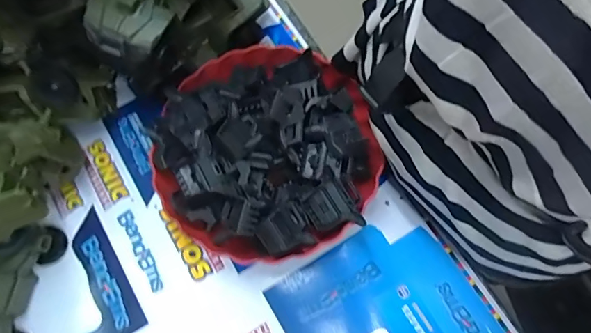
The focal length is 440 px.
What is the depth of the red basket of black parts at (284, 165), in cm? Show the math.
Edges: (150, 153), (383, 155)
Real span ~ 25.7 cm
Apparent span = sqrt((383 - 150)**2 + (155 - 153)**2) = 233 px
Depth = focal length * real span / apparent span = 440 * 25.7 / 233 = 48.5 cm
